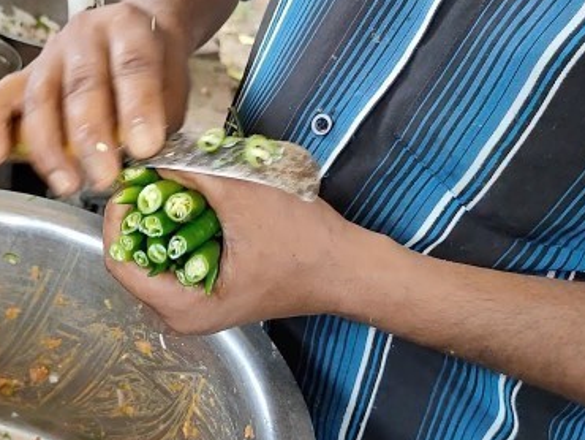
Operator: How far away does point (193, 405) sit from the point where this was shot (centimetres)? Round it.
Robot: 99 centimetres
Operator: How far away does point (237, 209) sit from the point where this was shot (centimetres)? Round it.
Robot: 83 centimetres
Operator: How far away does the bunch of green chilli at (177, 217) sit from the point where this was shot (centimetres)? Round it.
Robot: 83 centimetres
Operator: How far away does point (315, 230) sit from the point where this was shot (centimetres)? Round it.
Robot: 83 centimetres
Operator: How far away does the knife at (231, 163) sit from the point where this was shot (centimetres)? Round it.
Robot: 83 centimetres
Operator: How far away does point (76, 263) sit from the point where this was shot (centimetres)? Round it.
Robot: 101 centimetres
